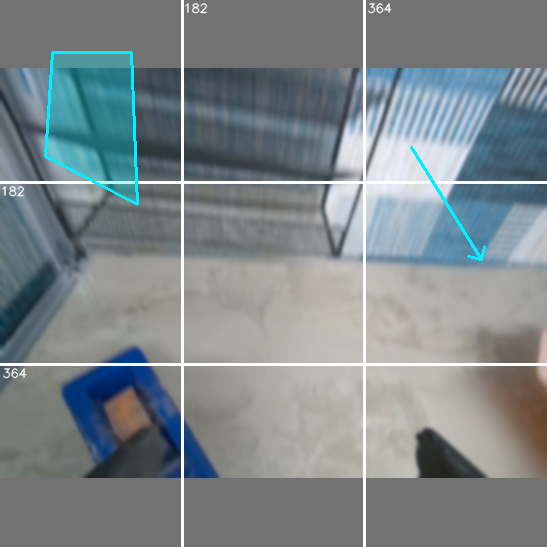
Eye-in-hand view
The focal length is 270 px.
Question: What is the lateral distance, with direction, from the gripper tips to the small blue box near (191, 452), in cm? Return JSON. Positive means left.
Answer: {"left_cm": 7.0}

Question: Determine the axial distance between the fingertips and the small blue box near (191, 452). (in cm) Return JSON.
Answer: {"estimate_cm": 5.9}

